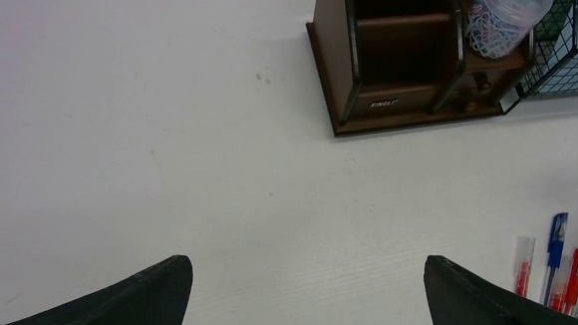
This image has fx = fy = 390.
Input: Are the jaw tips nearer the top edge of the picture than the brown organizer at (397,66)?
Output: No.
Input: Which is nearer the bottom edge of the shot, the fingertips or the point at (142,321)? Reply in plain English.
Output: The point at (142,321) is closer to the bottom edge than the fingertips.
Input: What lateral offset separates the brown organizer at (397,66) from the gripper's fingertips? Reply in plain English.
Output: The side-to-side move that centers the gripper on the brown organizer is 83 mm right.
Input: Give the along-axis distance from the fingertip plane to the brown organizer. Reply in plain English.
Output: Along the gripper's pointing direction, the brown organizer lies ahead of the fingertips by 290 mm.
